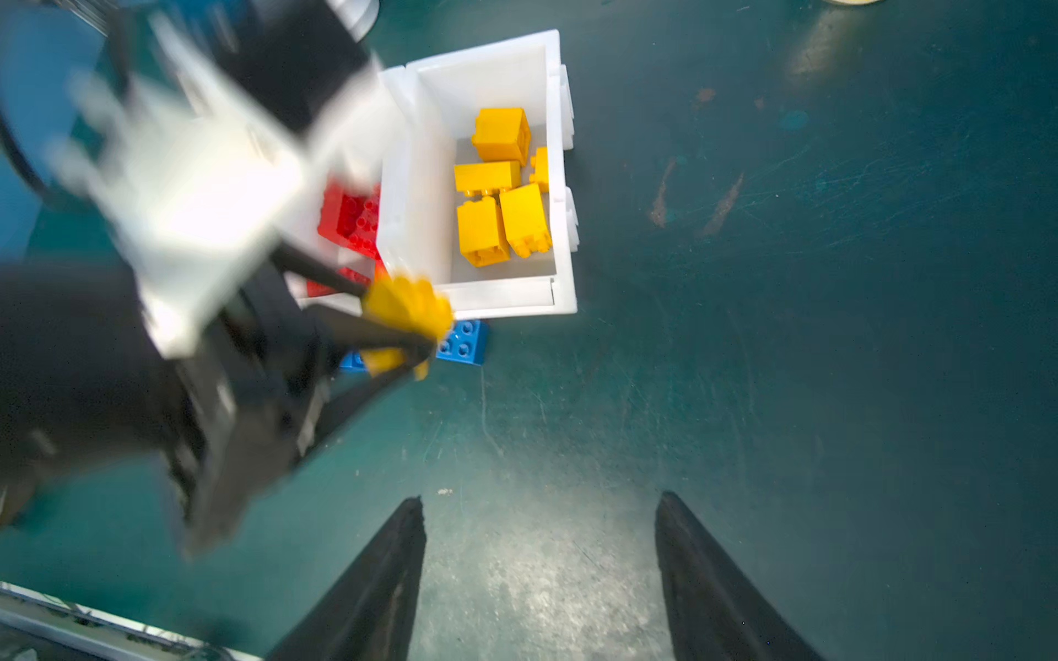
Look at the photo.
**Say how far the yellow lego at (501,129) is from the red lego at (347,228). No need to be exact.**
6 in

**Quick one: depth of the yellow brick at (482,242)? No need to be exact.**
11 in

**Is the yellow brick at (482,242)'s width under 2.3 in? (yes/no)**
Yes

